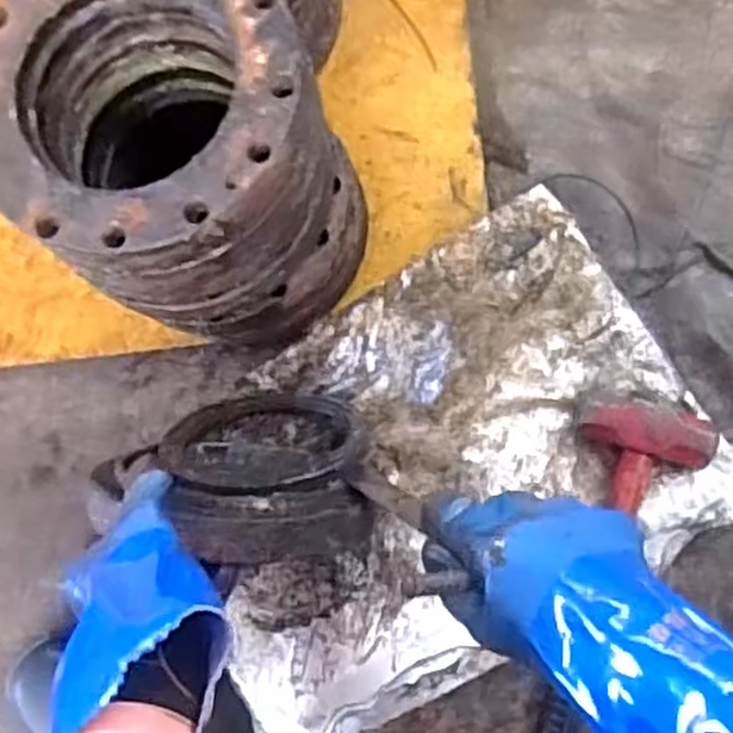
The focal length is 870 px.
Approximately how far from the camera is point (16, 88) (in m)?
0.526

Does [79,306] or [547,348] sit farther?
[79,306]

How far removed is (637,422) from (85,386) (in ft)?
1.538

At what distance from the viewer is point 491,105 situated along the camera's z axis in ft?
2.491

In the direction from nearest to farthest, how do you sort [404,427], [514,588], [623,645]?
[623,645] → [514,588] → [404,427]

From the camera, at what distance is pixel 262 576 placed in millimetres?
690

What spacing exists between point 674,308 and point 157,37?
438 mm

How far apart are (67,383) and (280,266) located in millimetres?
275

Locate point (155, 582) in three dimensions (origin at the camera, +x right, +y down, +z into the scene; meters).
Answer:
(-0.106, 0.110, 0.444)

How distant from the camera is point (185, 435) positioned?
27.09 inches

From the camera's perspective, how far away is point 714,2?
758 mm

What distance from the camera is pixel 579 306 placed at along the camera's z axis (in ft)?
2.283

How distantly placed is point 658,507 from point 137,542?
40.5 centimetres

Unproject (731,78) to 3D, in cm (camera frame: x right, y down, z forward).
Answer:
(31.7, -25.0, 74.2)

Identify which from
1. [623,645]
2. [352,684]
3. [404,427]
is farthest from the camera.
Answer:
[404,427]

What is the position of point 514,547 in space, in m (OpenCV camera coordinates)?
(0.073, 0.089, 0.418)

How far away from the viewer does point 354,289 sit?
2.426 feet

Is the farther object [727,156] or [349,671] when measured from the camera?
[727,156]

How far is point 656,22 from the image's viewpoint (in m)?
0.759

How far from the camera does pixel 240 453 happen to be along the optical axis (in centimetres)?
70.3

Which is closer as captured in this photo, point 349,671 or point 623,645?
point 623,645

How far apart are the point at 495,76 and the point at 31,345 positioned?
1.534ft

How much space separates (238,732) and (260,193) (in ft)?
1.453
